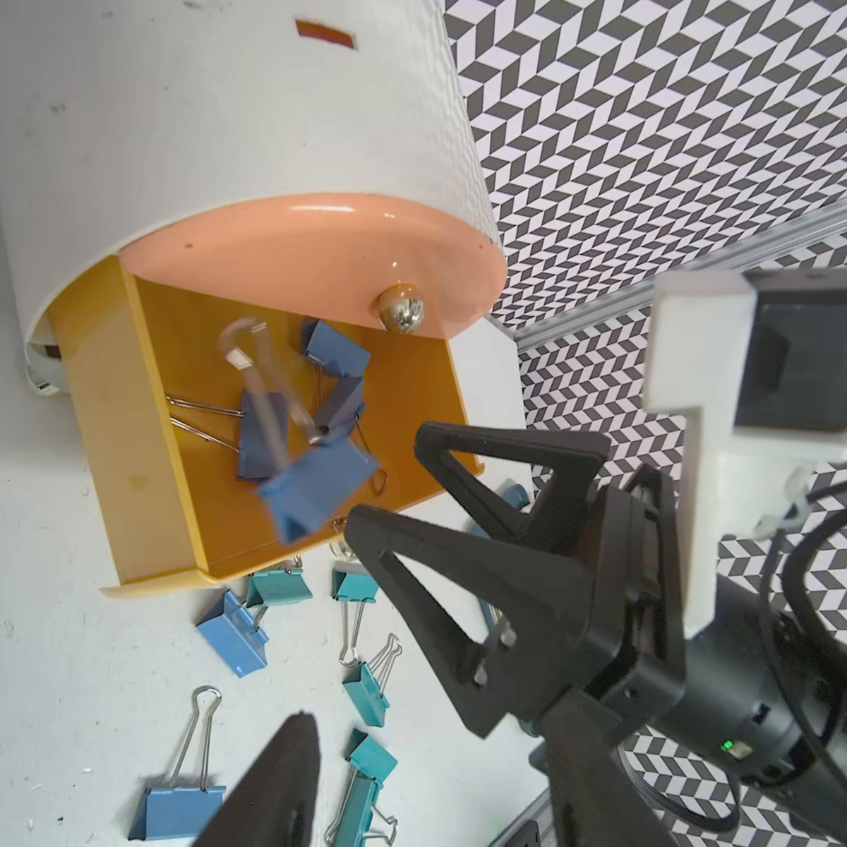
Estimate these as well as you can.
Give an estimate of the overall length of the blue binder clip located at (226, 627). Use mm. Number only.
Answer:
58
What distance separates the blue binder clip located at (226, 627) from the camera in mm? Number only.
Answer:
334
